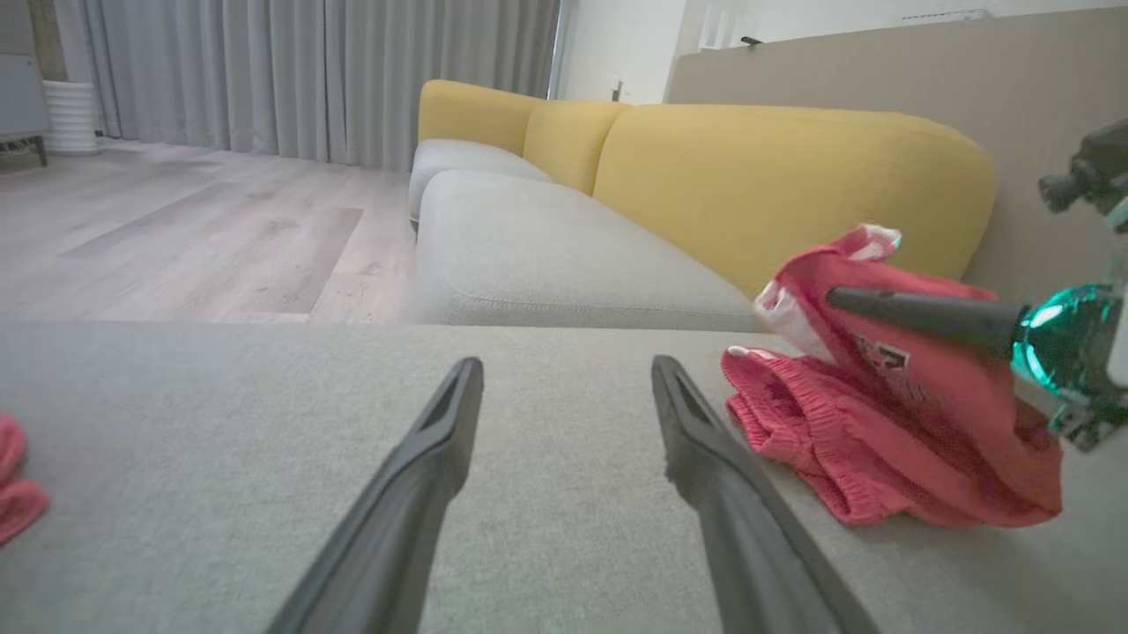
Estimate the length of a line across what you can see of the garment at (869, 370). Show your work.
Actual size ≈ 16.9 cm
Edge pixels: (817, 248), (935, 523)
Apparent size = √((935 − 817)² + (523 − 248)²) = 299 px
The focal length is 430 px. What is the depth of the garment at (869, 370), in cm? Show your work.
Depth = focal length × actual size ÷ apparent size = 430 × 16.9 ÷ 299 = 24.3 cm
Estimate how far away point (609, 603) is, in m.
0.173
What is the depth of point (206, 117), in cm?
278.4
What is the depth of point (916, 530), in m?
0.240
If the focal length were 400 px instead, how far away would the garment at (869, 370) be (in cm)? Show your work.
Depth = focal length × actual size ÷ apparent size = 400 × 16.9 ÷ 299 = 22.6 cm
